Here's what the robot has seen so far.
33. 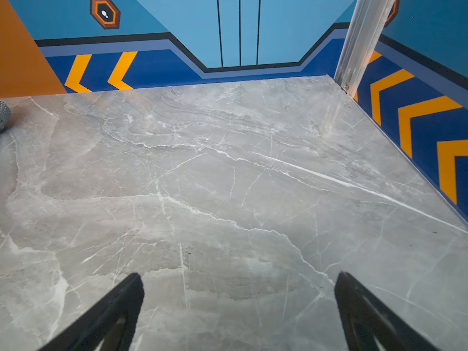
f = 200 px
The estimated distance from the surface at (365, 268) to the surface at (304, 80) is 34cm.
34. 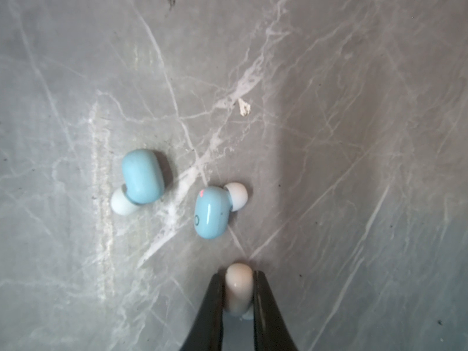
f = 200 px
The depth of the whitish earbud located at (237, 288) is 9cm.
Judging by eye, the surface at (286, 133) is 10cm from the camera.
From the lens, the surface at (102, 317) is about 9cm away.
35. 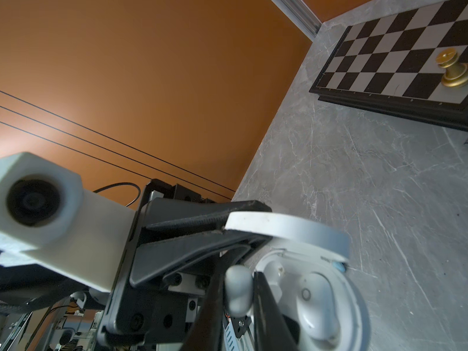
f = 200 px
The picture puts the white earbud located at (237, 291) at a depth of 9cm.
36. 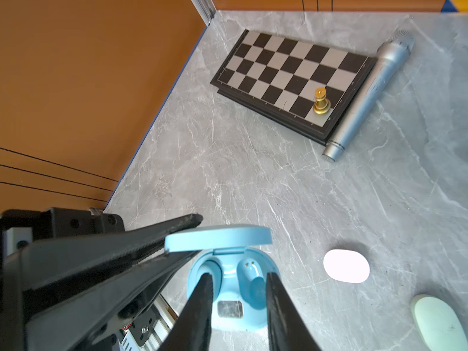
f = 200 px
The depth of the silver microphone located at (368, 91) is 32cm.
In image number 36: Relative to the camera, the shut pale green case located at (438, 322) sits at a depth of 23cm.
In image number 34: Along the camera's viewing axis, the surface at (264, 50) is 9cm out.
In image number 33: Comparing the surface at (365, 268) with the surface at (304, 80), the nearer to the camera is the surface at (365, 268).
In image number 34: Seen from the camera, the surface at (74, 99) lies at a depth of 8cm.
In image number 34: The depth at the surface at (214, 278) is 9cm.
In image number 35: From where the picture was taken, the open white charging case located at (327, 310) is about 7cm away.
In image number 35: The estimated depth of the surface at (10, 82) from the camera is 51cm.
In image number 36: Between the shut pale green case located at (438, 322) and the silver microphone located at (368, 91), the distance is 31cm.
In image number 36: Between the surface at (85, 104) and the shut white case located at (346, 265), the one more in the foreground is the shut white case located at (346, 265).
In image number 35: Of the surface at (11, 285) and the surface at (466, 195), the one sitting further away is the surface at (466, 195).
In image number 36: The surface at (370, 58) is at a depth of 33cm.
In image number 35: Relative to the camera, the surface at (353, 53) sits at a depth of 40cm.
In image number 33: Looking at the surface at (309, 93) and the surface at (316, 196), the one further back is the surface at (309, 93).
